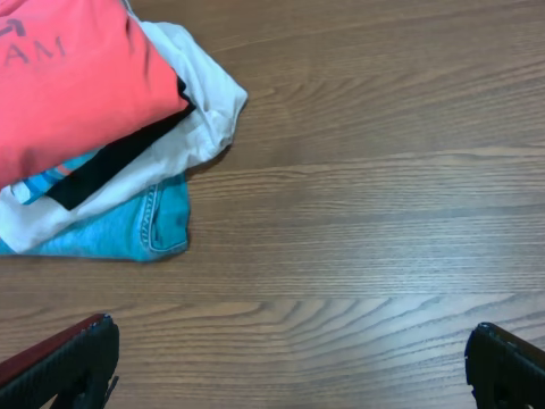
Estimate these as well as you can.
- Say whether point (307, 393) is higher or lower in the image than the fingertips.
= lower
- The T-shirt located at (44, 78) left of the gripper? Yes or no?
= yes
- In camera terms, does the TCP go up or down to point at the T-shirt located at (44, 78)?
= up
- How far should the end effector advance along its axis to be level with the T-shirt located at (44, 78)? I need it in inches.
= 10.7
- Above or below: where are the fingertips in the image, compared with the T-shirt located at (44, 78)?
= below
